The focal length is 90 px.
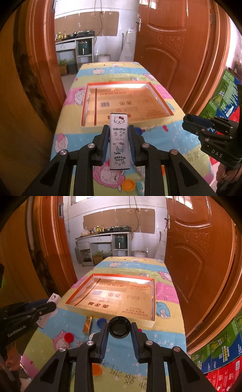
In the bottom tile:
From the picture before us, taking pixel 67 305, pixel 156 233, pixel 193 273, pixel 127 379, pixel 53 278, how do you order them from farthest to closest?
1. pixel 156 233
2. pixel 193 273
3. pixel 53 278
4. pixel 67 305
5. pixel 127 379

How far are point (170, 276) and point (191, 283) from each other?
278mm

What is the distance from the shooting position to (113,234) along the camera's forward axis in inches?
57.60

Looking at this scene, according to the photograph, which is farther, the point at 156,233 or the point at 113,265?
the point at 156,233

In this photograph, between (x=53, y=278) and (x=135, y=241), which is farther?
(x=135, y=241)

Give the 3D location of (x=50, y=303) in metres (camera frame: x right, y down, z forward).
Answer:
(-0.128, 0.005, 0.136)

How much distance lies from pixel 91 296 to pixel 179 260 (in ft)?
2.693

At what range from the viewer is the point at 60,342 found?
8.60 inches

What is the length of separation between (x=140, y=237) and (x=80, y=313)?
7.206ft

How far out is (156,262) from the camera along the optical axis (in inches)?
24.98

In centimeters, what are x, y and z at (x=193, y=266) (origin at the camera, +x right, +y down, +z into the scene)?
(54.6, -26.1, 49.3)

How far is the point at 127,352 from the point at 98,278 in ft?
1.234

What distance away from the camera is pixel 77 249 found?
6.398ft

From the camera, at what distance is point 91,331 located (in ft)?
0.815

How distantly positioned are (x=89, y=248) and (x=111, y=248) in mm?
490

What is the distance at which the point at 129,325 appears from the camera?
118 mm

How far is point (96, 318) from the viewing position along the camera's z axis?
11.09 inches

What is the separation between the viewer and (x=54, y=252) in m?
0.290

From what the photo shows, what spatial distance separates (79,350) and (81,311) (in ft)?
0.782

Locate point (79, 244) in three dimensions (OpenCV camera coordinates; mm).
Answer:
(-926, -1316, 1674)

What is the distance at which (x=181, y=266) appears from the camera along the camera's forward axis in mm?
670

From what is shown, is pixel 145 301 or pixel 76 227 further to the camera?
pixel 76 227

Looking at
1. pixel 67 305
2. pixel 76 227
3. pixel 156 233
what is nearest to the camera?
pixel 67 305
